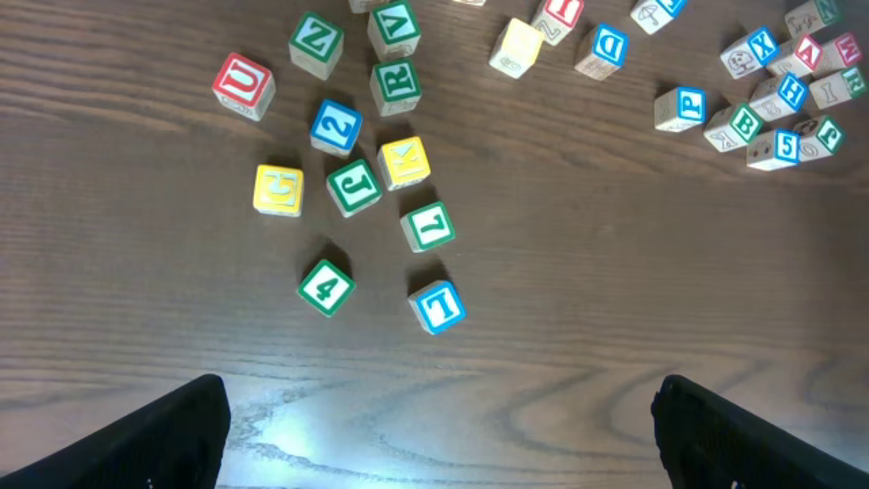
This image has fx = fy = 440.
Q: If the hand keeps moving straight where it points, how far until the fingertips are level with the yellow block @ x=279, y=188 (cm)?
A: Looks like 21.7 centimetres.
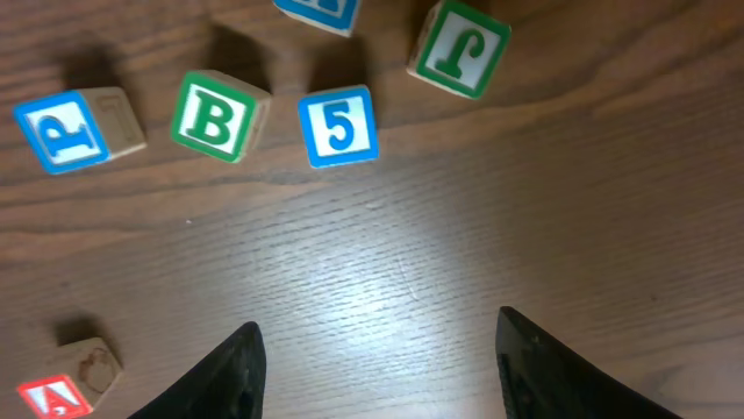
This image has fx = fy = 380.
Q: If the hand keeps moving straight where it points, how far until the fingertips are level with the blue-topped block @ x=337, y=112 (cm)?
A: Looks like 8.5 centimetres.
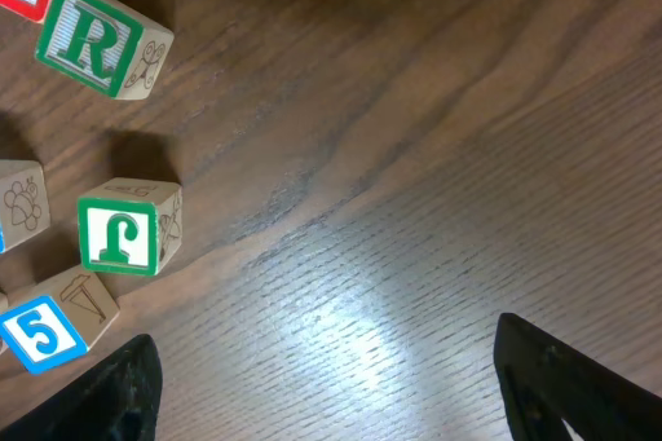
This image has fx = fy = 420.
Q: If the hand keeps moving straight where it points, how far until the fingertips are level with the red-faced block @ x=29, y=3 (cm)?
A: Looks like 7.7 centimetres.
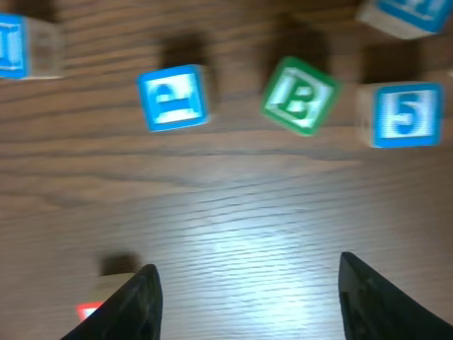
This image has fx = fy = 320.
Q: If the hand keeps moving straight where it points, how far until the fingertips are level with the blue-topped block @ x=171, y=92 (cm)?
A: Looks like 8.8 centimetres.
